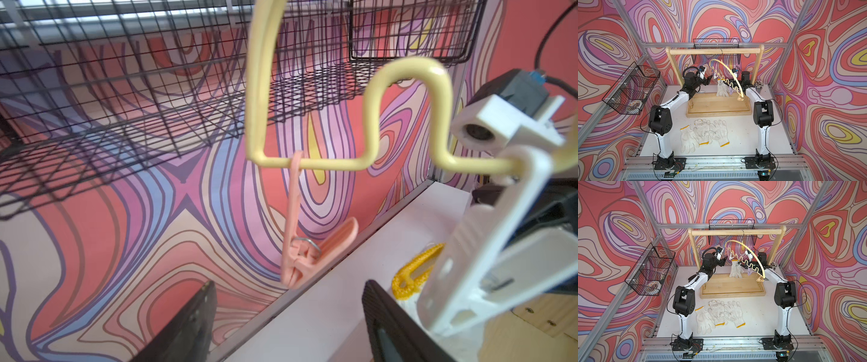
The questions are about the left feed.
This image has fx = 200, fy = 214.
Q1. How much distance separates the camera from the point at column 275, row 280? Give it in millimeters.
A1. approx. 415 mm

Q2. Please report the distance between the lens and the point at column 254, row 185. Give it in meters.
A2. approx. 0.327 m

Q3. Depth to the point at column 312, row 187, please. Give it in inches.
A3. approx. 15.8 in

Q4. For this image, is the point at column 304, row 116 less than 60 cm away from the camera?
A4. yes

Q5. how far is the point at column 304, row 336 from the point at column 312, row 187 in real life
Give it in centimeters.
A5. approx. 24.3 cm

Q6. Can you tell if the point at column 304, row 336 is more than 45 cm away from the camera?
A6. no

